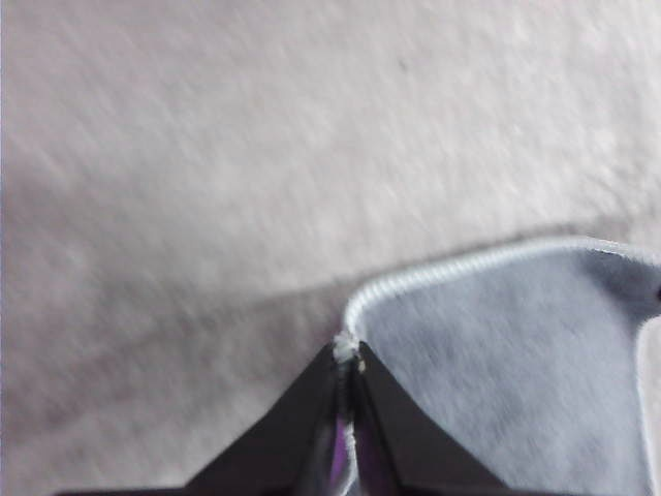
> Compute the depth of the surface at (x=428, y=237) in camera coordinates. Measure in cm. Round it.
18 centimeters, roughly.
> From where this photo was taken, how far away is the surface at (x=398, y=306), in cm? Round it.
Roughly 16 centimeters from the viewpoint.
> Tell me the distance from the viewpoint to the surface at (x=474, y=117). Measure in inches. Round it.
About 8 inches from the camera.
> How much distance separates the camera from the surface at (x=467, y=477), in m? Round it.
The depth is 0.07 meters.
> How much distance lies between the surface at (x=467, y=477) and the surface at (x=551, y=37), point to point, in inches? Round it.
Estimated: 10 inches.
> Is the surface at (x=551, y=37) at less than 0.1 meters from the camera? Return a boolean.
False
